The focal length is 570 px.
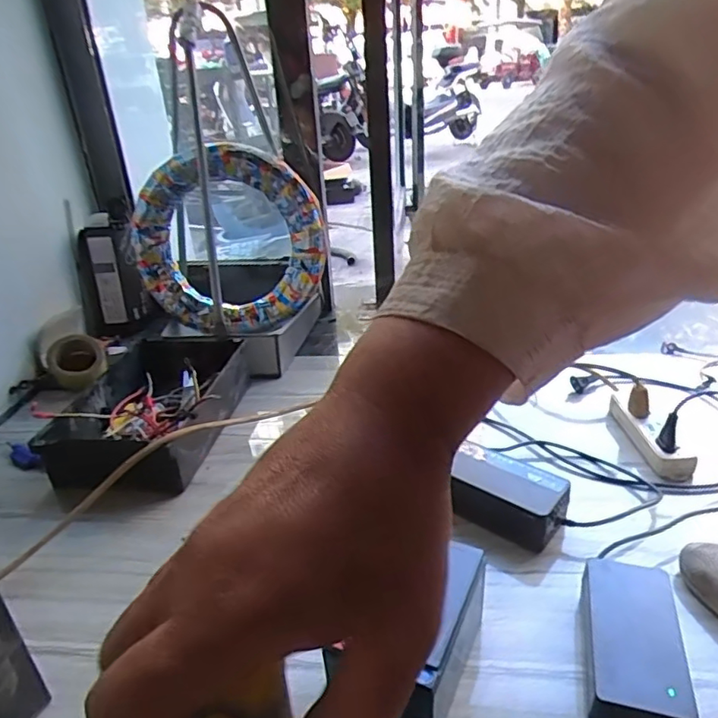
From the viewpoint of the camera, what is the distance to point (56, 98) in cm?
110.4

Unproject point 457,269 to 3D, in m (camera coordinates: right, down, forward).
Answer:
(0.036, -0.033, 0.206)

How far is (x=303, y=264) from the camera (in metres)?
1.11

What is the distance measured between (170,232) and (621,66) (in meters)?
1.06

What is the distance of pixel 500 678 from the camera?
1.765 ft

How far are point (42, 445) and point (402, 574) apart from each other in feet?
2.53

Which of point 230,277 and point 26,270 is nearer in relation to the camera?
point 26,270

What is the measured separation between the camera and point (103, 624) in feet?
2.08

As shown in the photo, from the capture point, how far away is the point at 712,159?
0.21 m

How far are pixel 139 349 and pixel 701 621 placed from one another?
3.049 feet

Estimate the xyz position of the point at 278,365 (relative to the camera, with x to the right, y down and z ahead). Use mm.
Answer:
(-153, 12, 1090)

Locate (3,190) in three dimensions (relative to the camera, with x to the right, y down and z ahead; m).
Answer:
(-0.686, -0.326, 1.099)

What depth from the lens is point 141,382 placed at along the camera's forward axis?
40.81 inches

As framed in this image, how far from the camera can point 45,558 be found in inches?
28.22

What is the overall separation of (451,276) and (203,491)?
0.69 meters

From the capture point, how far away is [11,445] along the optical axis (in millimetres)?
942

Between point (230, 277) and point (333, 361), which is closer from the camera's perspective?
point (333, 361)

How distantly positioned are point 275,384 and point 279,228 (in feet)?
3.80

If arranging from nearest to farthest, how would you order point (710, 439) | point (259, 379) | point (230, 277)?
1. point (710, 439)
2. point (259, 379)
3. point (230, 277)

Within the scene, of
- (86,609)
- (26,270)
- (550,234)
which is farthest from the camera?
(26,270)

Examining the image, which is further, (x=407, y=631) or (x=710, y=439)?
(x=710, y=439)

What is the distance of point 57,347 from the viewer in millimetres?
1102

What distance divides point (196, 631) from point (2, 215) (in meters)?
1.23
